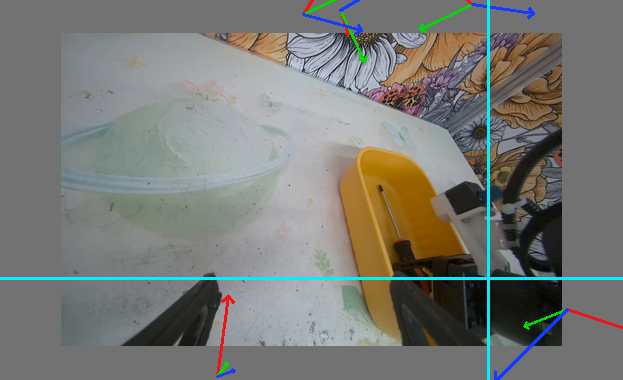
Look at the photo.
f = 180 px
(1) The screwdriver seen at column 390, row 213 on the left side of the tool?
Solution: nope
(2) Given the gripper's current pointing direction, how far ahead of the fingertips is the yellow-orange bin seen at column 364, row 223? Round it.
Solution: Something like 12 cm.
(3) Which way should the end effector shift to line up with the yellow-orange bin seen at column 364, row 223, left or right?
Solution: Right, I think.
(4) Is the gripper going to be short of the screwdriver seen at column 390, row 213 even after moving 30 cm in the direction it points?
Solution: nope
